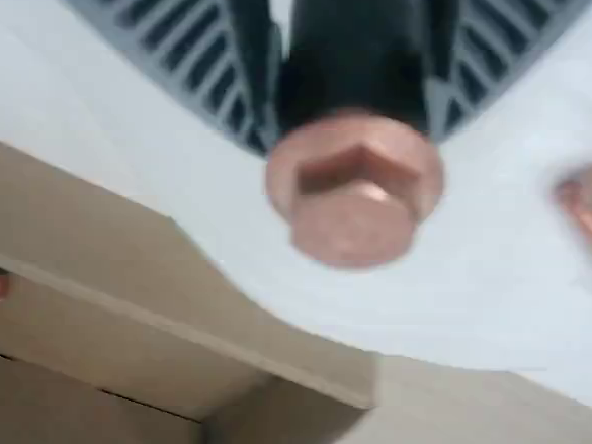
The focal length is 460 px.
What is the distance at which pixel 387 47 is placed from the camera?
0.354 feet

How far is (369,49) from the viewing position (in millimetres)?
107

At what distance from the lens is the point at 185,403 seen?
256 mm

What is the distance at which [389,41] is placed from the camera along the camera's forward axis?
108 millimetres

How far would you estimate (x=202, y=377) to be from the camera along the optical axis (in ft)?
0.82

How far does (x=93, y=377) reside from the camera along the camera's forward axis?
0.27 m

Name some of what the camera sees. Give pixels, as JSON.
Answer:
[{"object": "black sleeve", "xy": [354, 56]}, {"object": "bolt", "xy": [355, 192]}]
